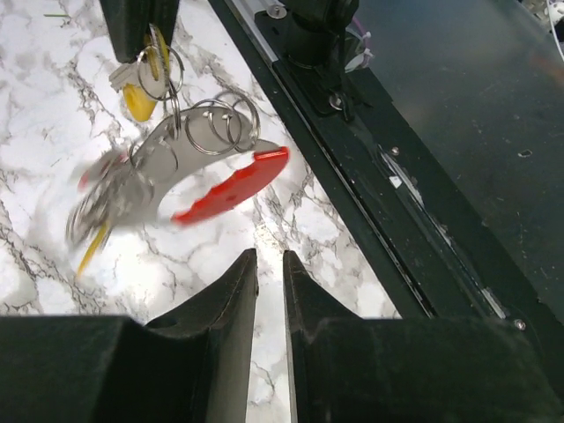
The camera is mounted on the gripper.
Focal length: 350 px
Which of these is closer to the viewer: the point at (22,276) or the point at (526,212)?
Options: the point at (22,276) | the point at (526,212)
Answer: the point at (22,276)
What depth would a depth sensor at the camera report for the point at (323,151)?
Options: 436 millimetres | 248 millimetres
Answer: 436 millimetres
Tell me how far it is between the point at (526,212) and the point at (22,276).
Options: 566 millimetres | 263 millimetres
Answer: 566 millimetres
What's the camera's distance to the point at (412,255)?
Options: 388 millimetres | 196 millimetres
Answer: 388 millimetres
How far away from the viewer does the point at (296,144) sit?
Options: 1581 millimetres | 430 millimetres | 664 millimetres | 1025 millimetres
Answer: 430 millimetres
